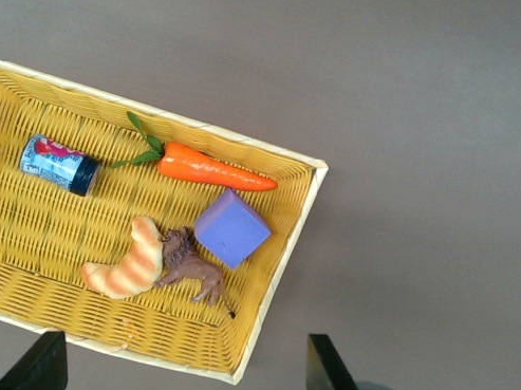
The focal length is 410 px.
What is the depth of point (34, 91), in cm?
44.6
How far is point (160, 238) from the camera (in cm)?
50.0
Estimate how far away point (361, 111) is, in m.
0.494
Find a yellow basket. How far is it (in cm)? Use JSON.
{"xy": [15, 240], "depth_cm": 51.8}
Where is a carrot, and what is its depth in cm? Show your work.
Pixel: (181, 163)
Opposite edges: (151, 148), (276, 184)
Size in the image = √((276 - 151)² + (184 - 148)²) = 130 px
True size ≈ 15.4 cm
Distance = focal length × true size / size in the image = 410 × 15.4 / 130 = 48.6 cm
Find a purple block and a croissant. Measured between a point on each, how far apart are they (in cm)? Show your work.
Purple block: at (230, 228), depth ≈ 45.7 cm
Croissant: at (125, 279), depth ≈ 49.7 cm
Gap across the image ≈ 14.3 cm
Depth gap = 49.7 - 45.7 = 4.0 cm
Straight-line distance = √(gap across the image² + depth gap²) = √(14.3² + 4.0²) = 14.8 cm
